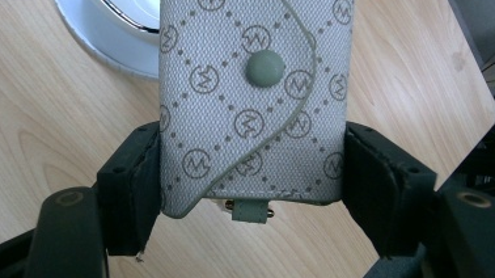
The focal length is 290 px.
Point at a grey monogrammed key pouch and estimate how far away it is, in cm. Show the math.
Pixel: (254, 76)
Endpoints: (160, 91), (346, 91)
Apparent size = 346 - 160 = 186 px
Real size ≈ 5.5 cm
Depth = focal length × real size / apparent size = 290 × 5.5 / 186 = 8.6 cm
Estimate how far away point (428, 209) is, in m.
0.066
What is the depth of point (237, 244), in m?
0.247
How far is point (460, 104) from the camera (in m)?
0.355
